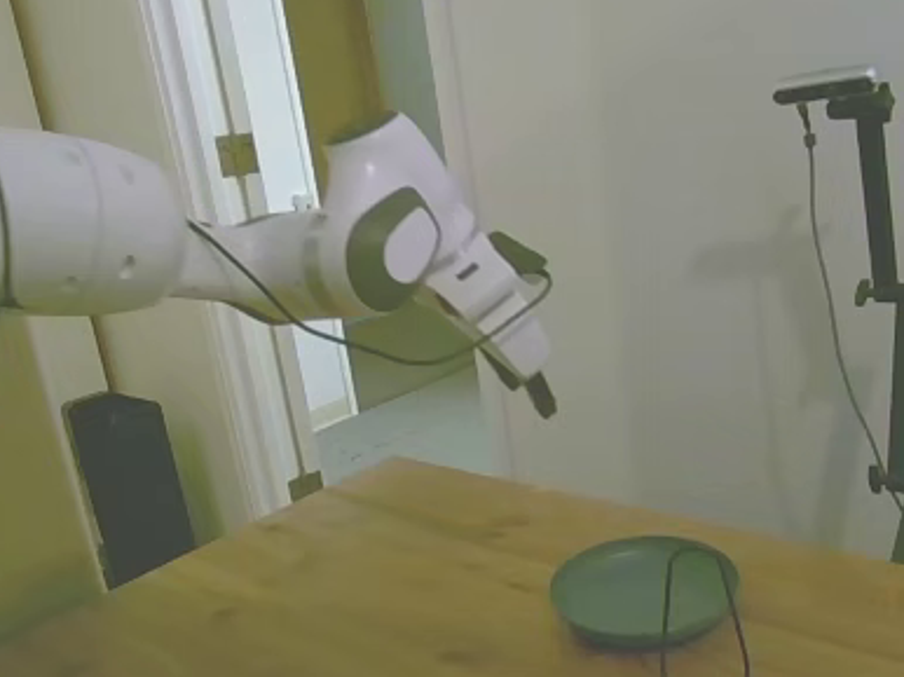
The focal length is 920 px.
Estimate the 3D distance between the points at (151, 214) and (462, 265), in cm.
32.0
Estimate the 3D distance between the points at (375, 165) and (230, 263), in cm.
14.4
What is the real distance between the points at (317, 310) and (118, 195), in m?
0.24
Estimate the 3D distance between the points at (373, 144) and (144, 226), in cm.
24.6
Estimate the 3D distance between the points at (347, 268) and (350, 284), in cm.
1.3
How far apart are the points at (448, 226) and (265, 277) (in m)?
0.16
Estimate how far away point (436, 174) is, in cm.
79.2
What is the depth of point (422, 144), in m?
0.79
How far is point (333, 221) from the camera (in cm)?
73.6
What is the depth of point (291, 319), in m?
0.79
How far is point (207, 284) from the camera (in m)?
0.73
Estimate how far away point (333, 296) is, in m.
0.74
